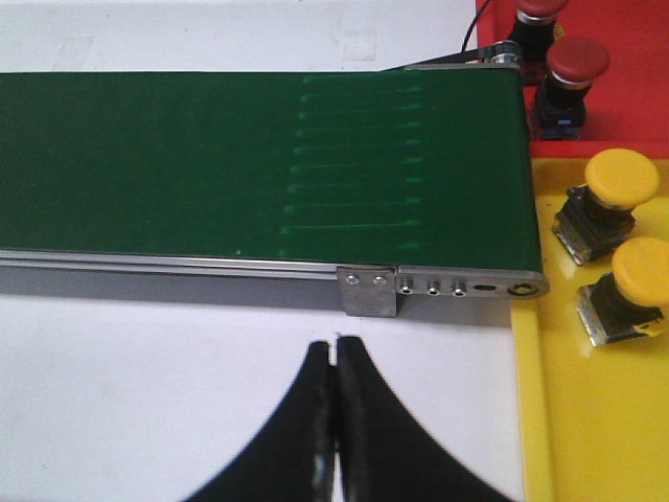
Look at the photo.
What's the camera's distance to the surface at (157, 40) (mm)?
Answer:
about 505 mm
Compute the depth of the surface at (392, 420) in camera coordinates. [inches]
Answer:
about 3.1 in
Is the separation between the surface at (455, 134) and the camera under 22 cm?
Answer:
no
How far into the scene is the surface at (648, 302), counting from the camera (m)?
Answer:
about 0.253 m
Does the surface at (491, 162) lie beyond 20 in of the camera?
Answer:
no
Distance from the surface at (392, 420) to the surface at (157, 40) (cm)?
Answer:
about 51.2 cm
